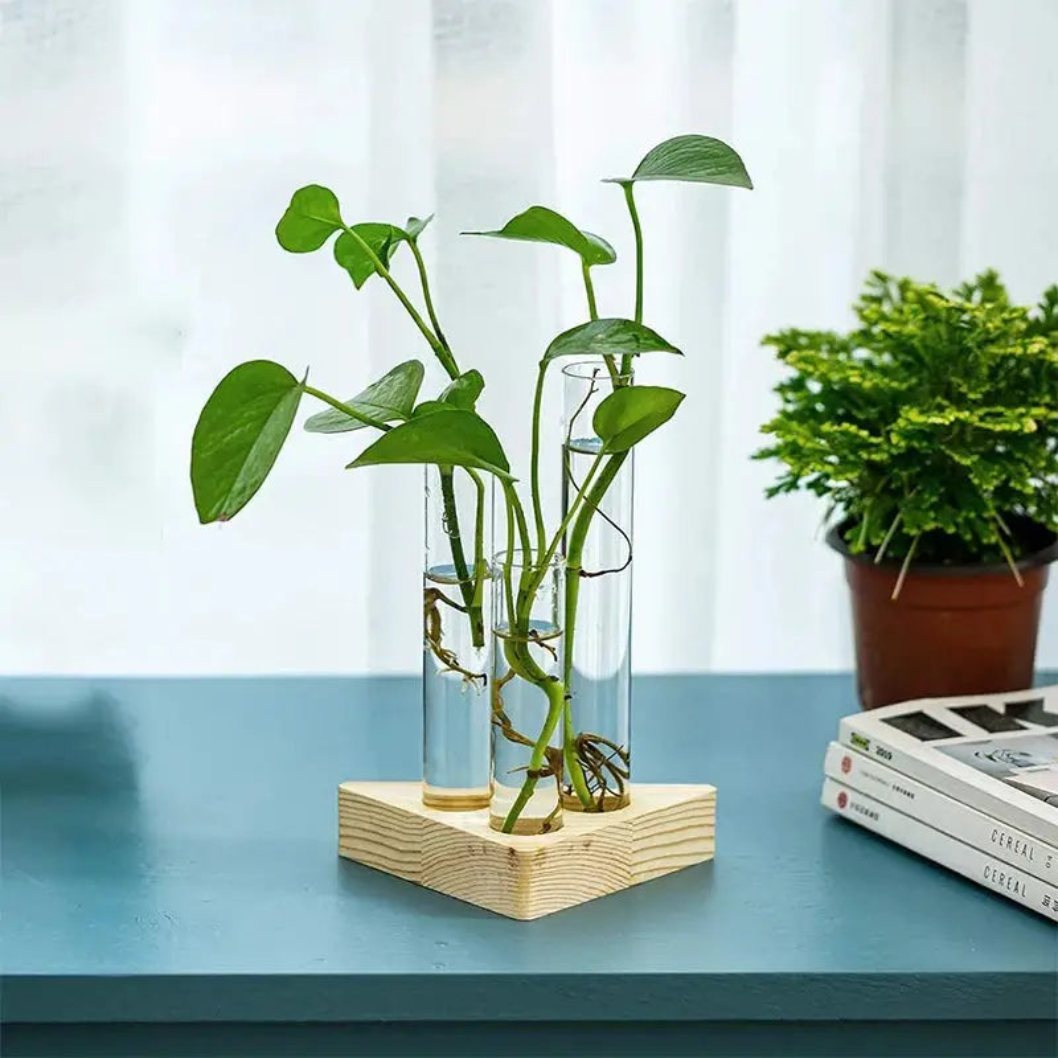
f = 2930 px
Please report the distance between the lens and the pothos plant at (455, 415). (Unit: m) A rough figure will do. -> 1.2 meters
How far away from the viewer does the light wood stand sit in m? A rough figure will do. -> 1.3 meters
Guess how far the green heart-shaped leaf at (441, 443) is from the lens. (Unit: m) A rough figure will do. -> 1.2 meters
